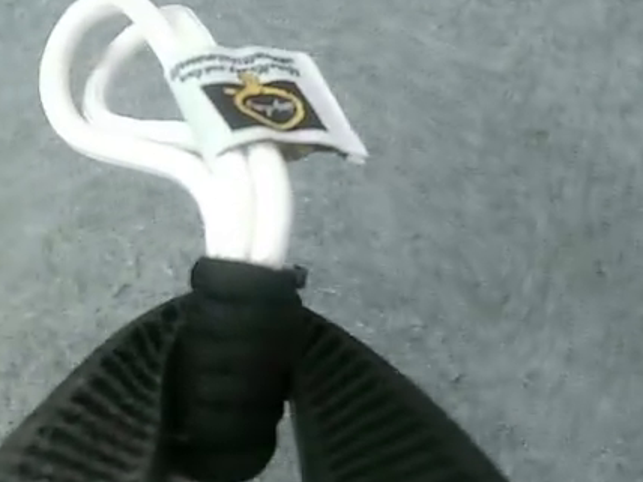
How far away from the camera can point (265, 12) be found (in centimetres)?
33.7

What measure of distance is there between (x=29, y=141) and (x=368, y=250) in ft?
0.554

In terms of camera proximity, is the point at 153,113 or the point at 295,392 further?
the point at 153,113

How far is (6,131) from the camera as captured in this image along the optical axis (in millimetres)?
320

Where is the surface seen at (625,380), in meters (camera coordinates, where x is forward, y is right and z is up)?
(0.313, 0.135, -0.062)

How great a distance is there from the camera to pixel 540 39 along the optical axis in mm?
341

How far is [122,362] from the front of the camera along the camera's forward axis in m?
0.109

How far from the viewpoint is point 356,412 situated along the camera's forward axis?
104 mm

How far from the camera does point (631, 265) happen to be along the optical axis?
0.323 metres

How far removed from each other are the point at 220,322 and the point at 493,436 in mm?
223

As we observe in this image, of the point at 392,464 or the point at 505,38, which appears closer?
the point at 392,464

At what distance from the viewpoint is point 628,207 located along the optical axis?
328 mm

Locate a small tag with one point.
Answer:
(266,102)

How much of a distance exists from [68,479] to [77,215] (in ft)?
0.808

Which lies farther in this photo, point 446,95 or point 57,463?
point 446,95

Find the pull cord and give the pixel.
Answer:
[116, 62]

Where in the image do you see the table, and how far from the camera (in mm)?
(574, 90), 337 mm

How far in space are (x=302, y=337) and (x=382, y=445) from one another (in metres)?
0.029

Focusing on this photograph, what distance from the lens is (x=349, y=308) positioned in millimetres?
310

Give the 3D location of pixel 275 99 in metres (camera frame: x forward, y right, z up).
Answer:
(0.125, -0.008, 0.026)
